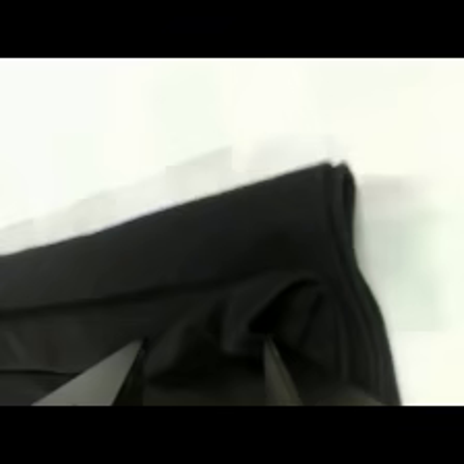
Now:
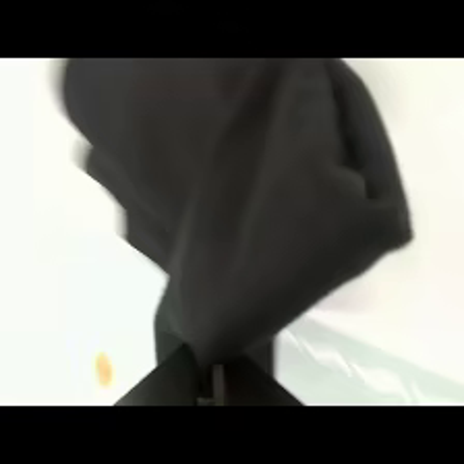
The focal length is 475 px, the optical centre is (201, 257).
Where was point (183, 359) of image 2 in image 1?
on the gripper
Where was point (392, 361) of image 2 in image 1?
out of view
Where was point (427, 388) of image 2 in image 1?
out of view
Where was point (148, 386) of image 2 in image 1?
on the gripper
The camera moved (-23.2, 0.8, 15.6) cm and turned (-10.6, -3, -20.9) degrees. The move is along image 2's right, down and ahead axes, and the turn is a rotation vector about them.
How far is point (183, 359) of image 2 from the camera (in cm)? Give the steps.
In image 1: it moves with the camera, so can't triangulate
Estimated depth ≈ 16.5 cm
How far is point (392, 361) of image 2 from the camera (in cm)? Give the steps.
In image 1: out of view, so can't triangulate
Estimated depth ≈ 27.1 cm
